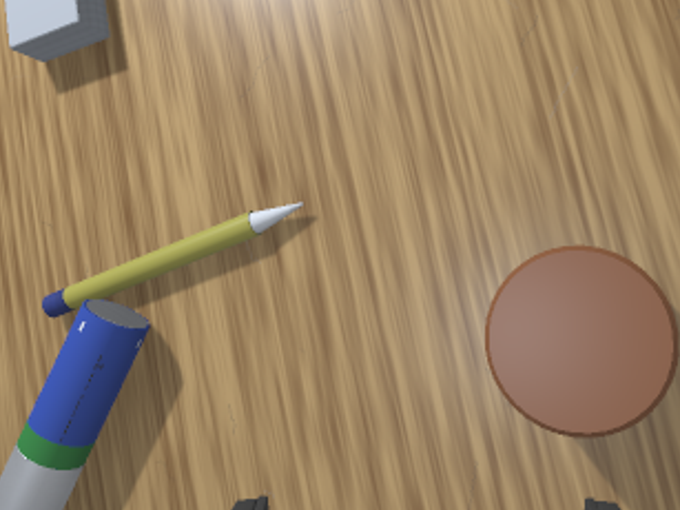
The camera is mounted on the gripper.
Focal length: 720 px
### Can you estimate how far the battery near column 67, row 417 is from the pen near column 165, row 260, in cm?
5.3 centimeters

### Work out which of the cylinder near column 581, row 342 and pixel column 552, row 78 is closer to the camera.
the cylinder near column 581, row 342

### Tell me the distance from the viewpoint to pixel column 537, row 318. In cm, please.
15.4 centimeters

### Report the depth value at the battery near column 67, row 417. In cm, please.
22.4 centimeters

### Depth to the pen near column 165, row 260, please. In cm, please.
22.9 centimeters

